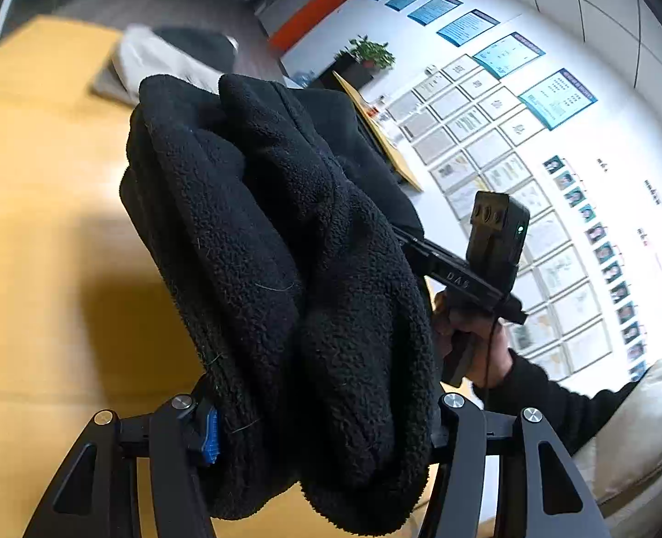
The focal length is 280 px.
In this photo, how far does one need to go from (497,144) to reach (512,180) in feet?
1.054

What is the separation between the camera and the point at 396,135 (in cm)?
219.0

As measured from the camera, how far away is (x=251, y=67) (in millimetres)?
2969

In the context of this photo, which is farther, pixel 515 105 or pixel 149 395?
pixel 515 105

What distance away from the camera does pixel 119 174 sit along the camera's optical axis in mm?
287

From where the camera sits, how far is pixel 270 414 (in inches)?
2.70

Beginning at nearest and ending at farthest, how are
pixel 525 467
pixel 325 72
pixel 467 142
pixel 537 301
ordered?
pixel 525 467, pixel 537 301, pixel 467 142, pixel 325 72

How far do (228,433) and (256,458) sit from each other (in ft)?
0.036

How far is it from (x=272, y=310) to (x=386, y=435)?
0.044 metres

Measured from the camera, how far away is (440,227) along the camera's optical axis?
2006 mm

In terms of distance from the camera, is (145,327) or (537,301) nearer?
(145,327)

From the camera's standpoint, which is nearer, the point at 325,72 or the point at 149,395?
the point at 149,395

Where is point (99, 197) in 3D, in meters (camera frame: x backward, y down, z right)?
(-0.253, -0.089, -0.277)

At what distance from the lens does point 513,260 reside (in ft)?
0.596

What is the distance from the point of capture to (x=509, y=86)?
5.415 ft

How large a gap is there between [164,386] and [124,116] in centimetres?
42.8

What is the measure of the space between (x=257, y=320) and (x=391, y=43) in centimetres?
366.2

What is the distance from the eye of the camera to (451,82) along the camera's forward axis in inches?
79.53

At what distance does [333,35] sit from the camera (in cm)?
317.0

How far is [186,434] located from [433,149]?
2452mm

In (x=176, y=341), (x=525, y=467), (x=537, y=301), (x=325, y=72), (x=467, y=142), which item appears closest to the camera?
(x=525, y=467)

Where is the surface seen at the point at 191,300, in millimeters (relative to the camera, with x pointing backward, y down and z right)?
(-73, 9, -39)

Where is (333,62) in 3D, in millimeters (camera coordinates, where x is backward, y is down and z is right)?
(-2596, -2310, 56)
